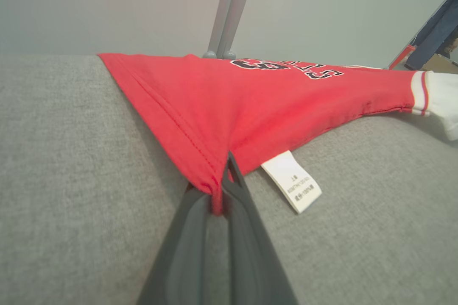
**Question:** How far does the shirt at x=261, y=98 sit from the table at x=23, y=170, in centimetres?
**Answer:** 14.4 cm

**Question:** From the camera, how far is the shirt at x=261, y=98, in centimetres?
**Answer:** 15.4 cm

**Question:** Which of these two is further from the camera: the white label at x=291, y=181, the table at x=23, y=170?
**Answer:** the white label

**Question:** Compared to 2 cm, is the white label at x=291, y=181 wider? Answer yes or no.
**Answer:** yes

